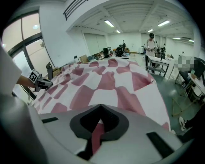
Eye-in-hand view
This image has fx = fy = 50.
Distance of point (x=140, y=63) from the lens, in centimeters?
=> 252.6 cm
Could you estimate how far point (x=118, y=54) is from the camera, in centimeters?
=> 151.7 cm
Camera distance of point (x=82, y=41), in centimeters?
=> 255.3 cm
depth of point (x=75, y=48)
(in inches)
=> 90.9 in
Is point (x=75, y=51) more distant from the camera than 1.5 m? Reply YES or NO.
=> YES
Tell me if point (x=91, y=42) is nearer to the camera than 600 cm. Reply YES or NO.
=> YES
